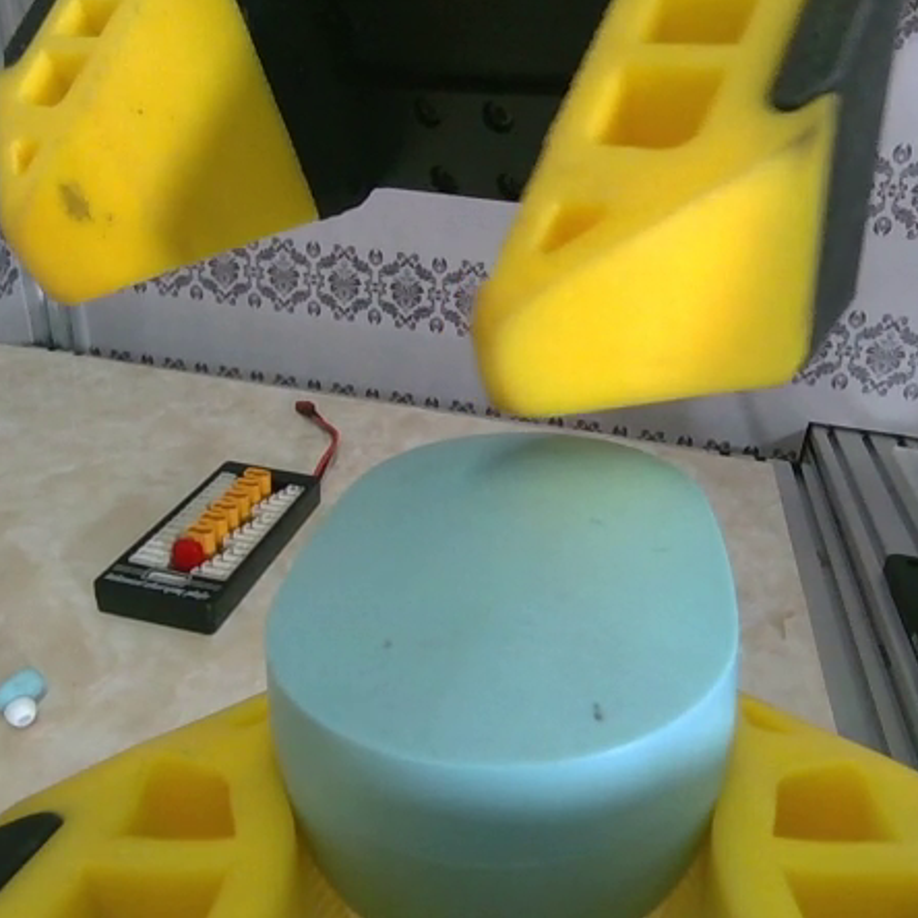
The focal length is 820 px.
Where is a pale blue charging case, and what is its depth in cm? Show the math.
Pixel: (503, 631)
Edges: (269, 680), (735, 680)
Size in the image = 735 − 269 = 466 px
Physical size ≈ 3.5 cm
Depth = focal length × physical size / size in the image = 820 × 3.5 / 466 = 6.2 cm
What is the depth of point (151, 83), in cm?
12.5
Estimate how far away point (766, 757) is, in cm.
7.0
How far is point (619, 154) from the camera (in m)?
0.078
